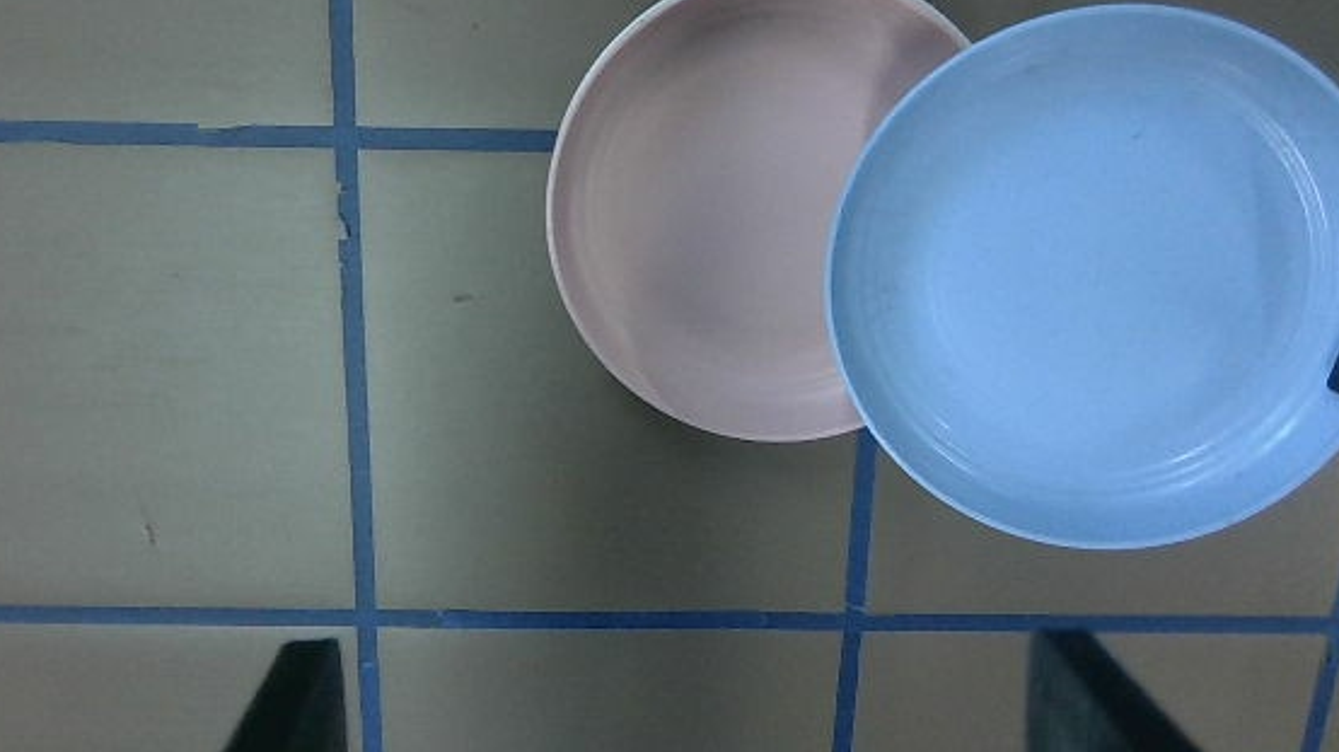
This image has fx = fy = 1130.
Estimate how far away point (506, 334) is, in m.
0.54
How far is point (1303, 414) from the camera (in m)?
0.44
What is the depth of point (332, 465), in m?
0.56
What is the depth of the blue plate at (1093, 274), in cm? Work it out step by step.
True span ~ 20.8 cm
Opposite edges: (1092, 8), (1092, 547)
Span in the image = 547 - 8 = 539 px
Distance = focal length * true span / span in the image = 1130 * 20.8 / 539 = 43.6 cm
